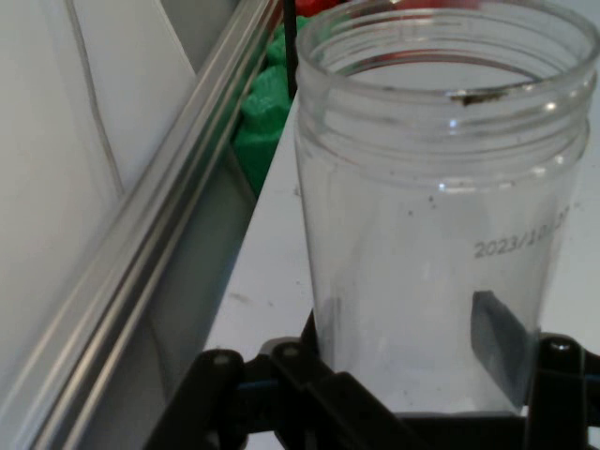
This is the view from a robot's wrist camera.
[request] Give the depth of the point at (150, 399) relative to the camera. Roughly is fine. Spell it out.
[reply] seven hundred fifteen millimetres
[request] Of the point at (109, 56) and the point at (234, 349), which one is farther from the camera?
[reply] the point at (109, 56)
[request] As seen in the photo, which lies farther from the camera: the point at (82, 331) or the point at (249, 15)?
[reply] the point at (249, 15)
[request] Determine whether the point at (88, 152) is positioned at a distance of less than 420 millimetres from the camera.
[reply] no
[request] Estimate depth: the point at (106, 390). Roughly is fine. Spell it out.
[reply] five hundred thirty-four millimetres
